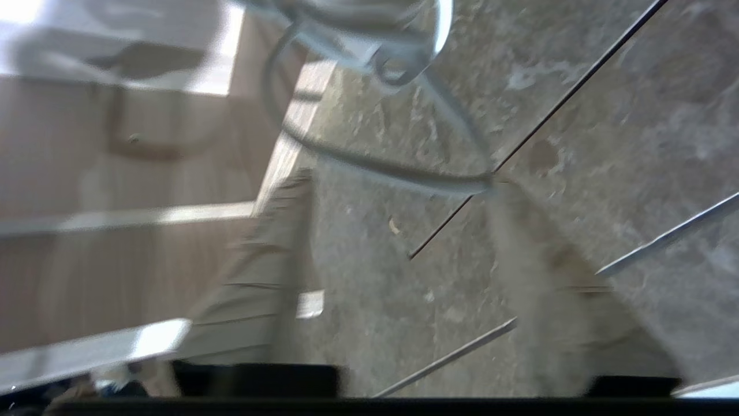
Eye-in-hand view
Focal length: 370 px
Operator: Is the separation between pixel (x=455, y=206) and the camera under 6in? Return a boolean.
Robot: False
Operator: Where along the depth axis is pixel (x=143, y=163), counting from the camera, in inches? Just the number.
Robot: 11.1
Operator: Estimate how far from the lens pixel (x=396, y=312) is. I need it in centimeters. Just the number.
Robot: 35.3
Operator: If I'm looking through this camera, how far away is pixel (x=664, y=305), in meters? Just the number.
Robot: 0.170
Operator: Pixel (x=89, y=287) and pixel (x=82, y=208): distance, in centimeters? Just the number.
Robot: 5.3
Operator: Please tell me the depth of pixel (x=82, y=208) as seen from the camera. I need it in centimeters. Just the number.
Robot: 24.4
